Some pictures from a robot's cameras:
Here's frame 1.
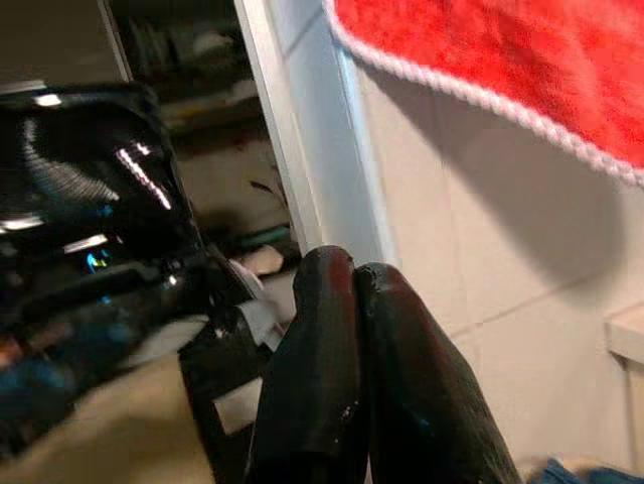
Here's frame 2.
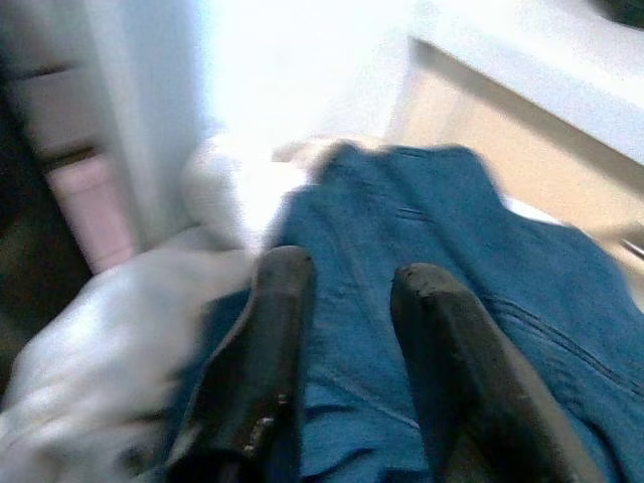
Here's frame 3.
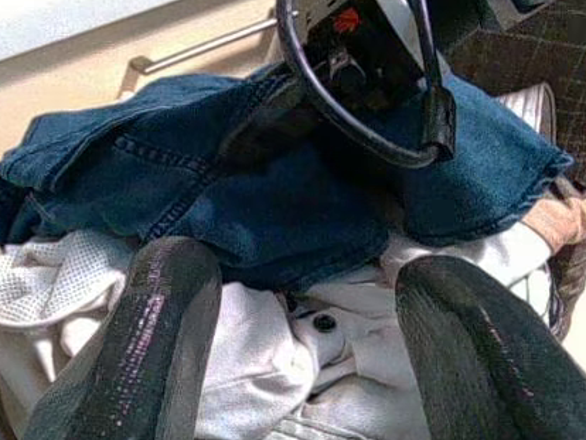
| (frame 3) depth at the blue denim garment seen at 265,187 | 12 in |
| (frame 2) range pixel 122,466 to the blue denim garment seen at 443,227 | 8 in |
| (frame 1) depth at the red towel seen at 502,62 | 9 in |
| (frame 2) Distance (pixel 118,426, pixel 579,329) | 9 in |
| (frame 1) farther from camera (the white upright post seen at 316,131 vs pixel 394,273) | the white upright post seen at 316,131 |
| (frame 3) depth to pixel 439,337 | 3 in |
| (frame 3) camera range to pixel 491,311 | 3 in |
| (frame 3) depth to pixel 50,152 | 13 in |
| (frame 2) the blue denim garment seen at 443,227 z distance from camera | 9 in |
